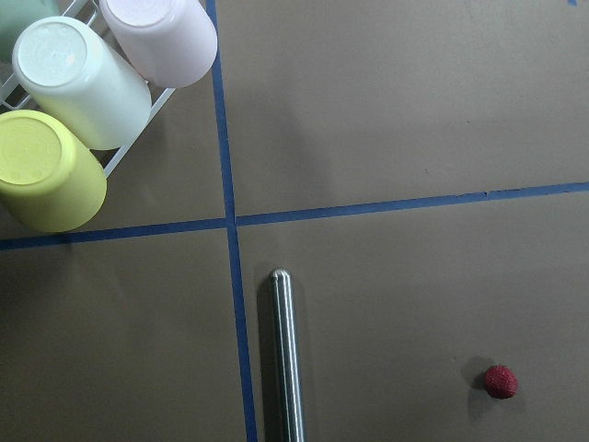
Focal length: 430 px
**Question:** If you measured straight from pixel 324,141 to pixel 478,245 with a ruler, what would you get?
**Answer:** about 189 mm

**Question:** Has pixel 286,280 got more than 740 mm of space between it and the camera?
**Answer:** no

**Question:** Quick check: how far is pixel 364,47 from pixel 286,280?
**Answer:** about 257 mm

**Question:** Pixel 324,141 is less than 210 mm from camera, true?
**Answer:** no

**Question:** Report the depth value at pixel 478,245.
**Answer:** about 437 mm

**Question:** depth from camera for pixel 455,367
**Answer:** about 421 mm

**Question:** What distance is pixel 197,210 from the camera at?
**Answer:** about 420 mm

